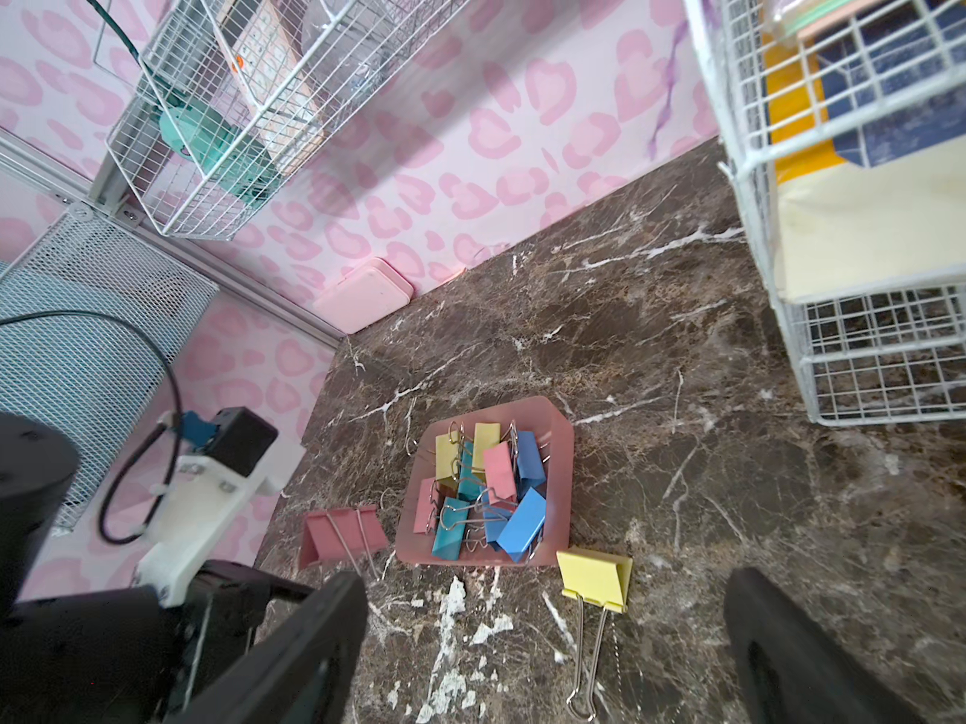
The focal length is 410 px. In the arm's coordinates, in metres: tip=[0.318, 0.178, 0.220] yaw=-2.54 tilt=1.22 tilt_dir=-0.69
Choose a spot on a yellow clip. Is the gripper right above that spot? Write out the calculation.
Yellow clip: at (594, 574)
Where the gripper would land: (766, 659)
Error right in the picture: about -0.093 m
Error up in the picture: about 0.049 m
Picture right, in the arm's axes = (cos(yaw), sin(yaw)) = (cos(-2.54), sin(-2.54)) = (-0.824, -0.566)
Picture up, in the arm's axes = (-sin(yaw), cos(yaw)) = (0.566, -0.824)
Move = error right * picture right + error up * picture up = -0.093 * (-0.824, -0.566) + 0.049 * (0.566, -0.824) = (0.104, 0.012) m
Target = tip + move = (0.318, 0.178) + (0.104, 0.012) = (0.422, 0.190) m
Distance to move = sqrt(0.104^2 + 0.012^2) = 0.105 m
Lined up (within 0.02 m)? 0.105 >= 0.02, so no
